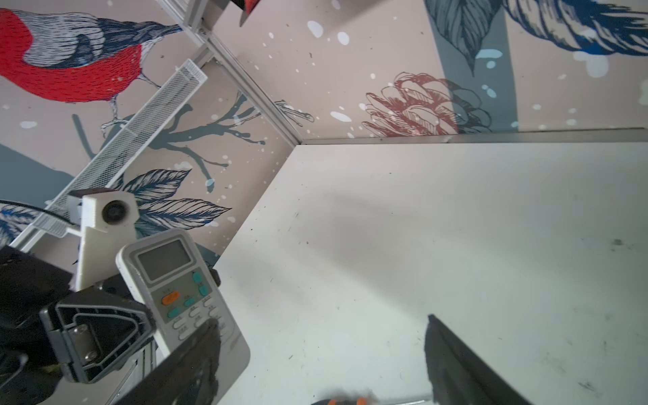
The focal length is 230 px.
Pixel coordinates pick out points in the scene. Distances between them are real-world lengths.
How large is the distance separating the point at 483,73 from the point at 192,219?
2.508 feet

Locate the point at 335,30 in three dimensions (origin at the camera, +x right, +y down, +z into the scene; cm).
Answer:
(2.3, -28.5, 41.2)

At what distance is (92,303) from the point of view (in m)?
0.170

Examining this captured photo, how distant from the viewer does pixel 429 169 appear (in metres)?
0.390

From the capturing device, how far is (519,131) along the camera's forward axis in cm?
35.0

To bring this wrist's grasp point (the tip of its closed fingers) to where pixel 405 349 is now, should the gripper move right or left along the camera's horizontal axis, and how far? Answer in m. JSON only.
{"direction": "right", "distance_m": 0.099}

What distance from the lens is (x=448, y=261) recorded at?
0.966ft

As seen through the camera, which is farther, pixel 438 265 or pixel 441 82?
pixel 441 82

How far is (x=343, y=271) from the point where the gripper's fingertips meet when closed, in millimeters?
301

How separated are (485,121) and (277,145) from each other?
24.42 inches

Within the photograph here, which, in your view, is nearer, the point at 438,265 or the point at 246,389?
the point at 438,265

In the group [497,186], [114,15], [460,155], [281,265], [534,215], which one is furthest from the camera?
[114,15]

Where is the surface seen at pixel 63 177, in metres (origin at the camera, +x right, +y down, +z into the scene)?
(-0.600, -0.047, 0.524)

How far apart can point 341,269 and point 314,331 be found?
100 millimetres

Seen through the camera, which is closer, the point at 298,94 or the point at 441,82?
the point at 441,82

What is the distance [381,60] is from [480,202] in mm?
276

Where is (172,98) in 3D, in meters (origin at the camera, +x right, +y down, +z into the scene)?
(-0.379, -0.236, 0.570)

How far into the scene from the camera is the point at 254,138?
0.766 m

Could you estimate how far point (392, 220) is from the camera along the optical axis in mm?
381

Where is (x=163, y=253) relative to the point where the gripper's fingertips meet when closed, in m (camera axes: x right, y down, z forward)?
(-0.131, -0.008, 0.094)

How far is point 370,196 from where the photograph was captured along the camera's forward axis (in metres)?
0.441

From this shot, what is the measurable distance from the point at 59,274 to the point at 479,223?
481 mm

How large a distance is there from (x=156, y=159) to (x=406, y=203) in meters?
0.650

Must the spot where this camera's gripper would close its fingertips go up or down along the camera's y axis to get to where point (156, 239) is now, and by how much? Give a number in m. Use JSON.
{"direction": "up", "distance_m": 0.019}

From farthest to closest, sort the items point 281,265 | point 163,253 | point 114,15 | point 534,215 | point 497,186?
point 114,15, point 281,265, point 497,186, point 534,215, point 163,253

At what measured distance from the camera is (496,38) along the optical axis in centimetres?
28.6

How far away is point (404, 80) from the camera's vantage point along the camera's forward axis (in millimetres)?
408
